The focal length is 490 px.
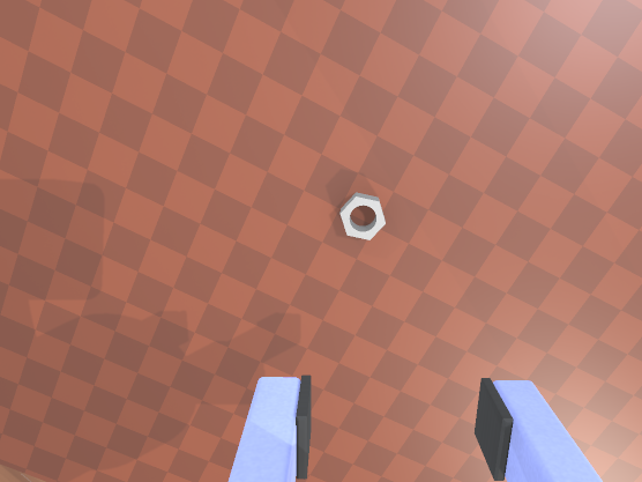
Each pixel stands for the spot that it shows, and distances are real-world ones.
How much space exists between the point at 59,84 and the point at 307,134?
9.5 centimetres

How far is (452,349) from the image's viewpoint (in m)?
0.215

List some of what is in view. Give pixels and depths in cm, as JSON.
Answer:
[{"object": "nut", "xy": [359, 229], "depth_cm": 19.6}]

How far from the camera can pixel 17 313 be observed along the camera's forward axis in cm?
22.4

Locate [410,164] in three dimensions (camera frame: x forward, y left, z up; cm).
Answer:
(19.3, -3.6, 3.0)

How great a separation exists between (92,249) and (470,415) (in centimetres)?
18.6

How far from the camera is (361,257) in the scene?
0.205 meters

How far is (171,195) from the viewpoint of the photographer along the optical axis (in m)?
0.203

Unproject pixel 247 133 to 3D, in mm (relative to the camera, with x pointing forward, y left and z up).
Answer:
(194, 28, 41)

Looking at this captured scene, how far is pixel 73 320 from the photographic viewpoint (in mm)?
223

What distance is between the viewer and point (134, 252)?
212 mm

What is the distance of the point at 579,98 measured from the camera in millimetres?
181

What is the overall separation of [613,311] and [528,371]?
45mm

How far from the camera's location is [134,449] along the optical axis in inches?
9.56
